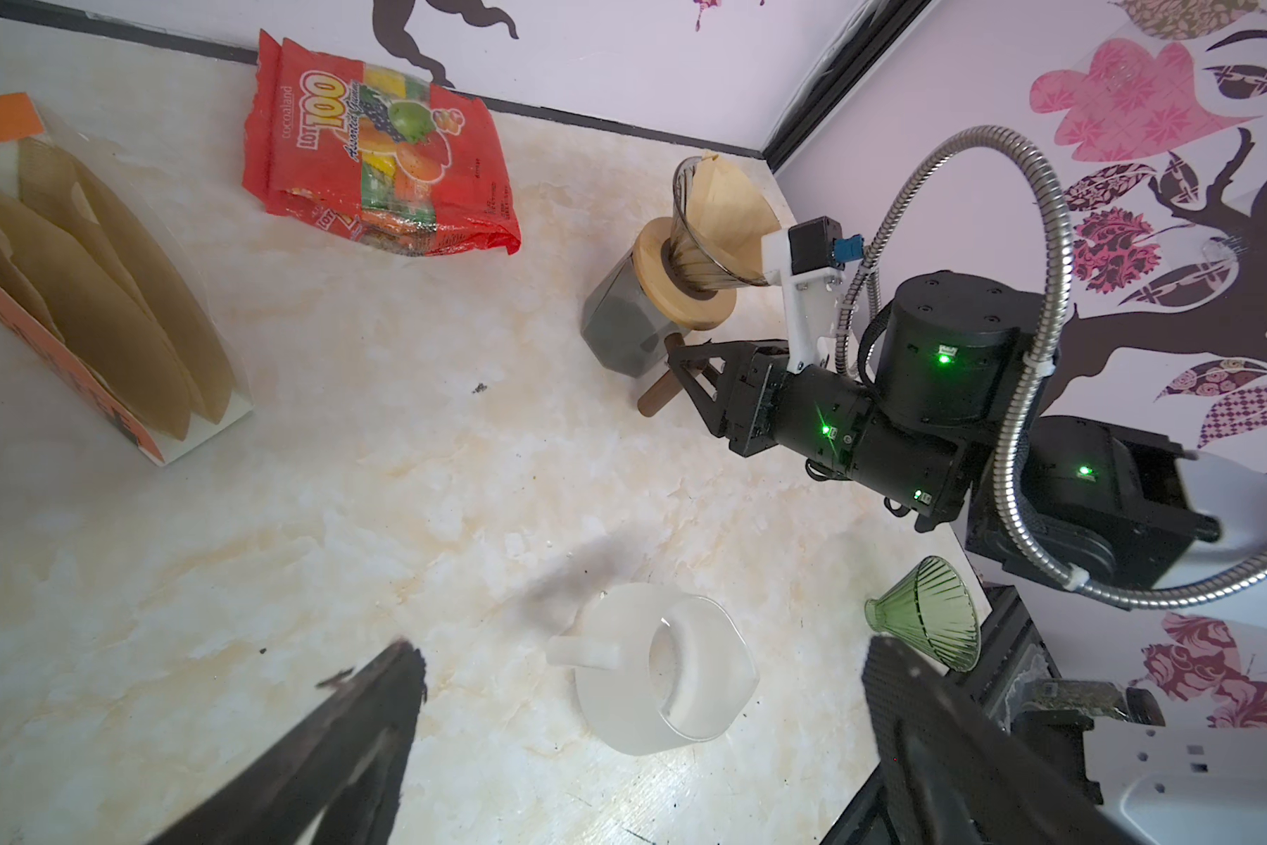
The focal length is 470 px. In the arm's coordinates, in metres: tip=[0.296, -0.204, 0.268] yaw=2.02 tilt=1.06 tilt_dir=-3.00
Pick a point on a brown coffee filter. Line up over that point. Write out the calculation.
Brown coffee filter: at (115, 339)
Going straight down, the gripper lands at: (436, 687)
Offset right in the picture ≈ -0.180 m
Offset up in the picture ≈ 0.132 m
Picture right, in the arm's axes = (cos(yaw), sin(yaw)) = (cos(2.02), sin(2.02)) = (-0.434, 0.901)
Picture up, in the arm's axes = (-sin(yaw), cos(yaw)) = (-0.901, -0.434)
Move = offset right × picture right + offset up × picture up = -0.180 × (-0.434, 0.901) + 0.132 × (-0.901, -0.434) = (-0.041, -0.219) m
Target = tip + move = (0.296, -0.204) + (-0.041, -0.219) = (0.255, -0.423) m
Distance to move = √((-0.041)² + (-0.219)²) = 0.223 m
Lined up already (within 0.02 m)? 0.223 ≥ 0.02, so no
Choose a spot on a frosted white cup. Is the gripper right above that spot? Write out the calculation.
Frosted white cup: at (668, 676)
Going straight down, the gripper lands at: (436, 687)
Offset right in the picture ≈ 0.169 m
Offset up in the picture ≈ 0.006 m
Picture right, in the arm's axes = (cos(yaw), sin(yaw)) = (cos(2.02), sin(2.02)) = (-0.434, 0.901)
Picture up, in the arm's axes = (-sin(yaw), cos(yaw)) = (-0.901, -0.434)
Move = offset right × picture right + offset up × picture up = 0.169 × (-0.434, 0.901) + 0.006 × (-0.901, -0.434) = (-0.079, 0.150) m
Target = tip + move = (0.296, -0.204) + (-0.079, 0.150) = (0.217, -0.054) m
Distance to move = √((-0.079)² + 0.150²) = 0.170 m
Lined up (within 0.02 m)? 0.170 ≥ 0.02, so no
